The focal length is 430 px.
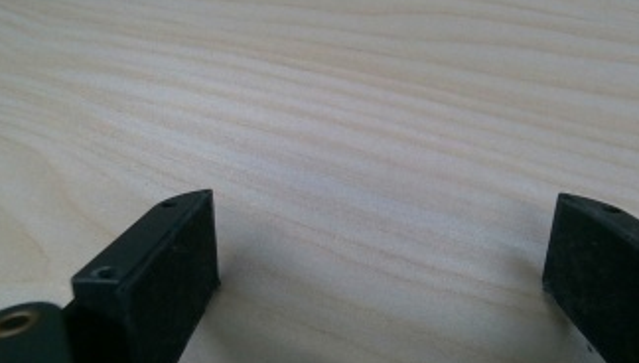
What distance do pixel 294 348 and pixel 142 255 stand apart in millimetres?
44

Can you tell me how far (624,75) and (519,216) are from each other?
6.5cm

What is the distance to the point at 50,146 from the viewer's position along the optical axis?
124mm

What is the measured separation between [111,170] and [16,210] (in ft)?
0.081

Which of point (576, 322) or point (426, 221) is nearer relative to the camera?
point (576, 322)

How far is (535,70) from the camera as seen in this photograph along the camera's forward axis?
13.2cm

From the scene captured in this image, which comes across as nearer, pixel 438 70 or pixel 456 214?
pixel 456 214

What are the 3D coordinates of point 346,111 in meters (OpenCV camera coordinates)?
(0.008, -0.021, 0.127)

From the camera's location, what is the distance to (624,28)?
14.0cm

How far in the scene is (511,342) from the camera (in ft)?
0.305

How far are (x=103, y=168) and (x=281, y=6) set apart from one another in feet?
0.261

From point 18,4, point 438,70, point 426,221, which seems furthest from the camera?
point 18,4

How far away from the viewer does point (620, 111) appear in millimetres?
123

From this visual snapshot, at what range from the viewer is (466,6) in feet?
0.483

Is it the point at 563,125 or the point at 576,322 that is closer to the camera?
the point at 576,322

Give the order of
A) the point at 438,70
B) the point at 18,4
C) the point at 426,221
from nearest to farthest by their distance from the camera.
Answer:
the point at 426,221 < the point at 438,70 < the point at 18,4

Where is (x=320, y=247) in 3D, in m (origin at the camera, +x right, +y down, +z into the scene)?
(0.000, 0.016, 0.106)

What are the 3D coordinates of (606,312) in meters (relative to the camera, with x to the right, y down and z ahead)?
(0.049, 0.022, 0.070)

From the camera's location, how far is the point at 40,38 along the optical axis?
5.78 inches

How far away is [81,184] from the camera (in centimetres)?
11.8

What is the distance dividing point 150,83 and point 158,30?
0.94 inches

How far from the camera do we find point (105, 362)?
6.2 centimetres

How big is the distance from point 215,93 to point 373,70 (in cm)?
4.9
